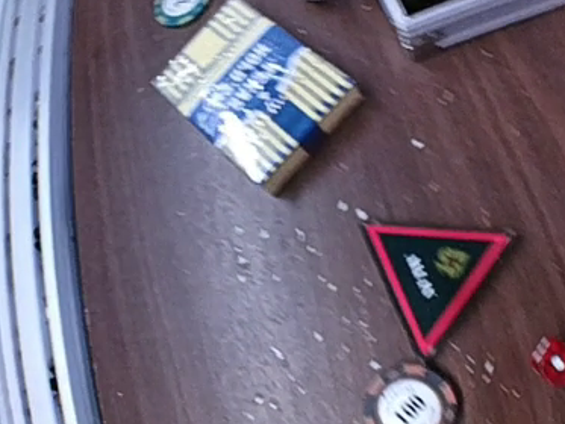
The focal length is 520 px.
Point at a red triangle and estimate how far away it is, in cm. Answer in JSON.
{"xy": [426, 336], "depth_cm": 20.6}
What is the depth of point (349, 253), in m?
0.233
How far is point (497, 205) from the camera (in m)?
0.221
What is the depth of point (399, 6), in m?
0.218
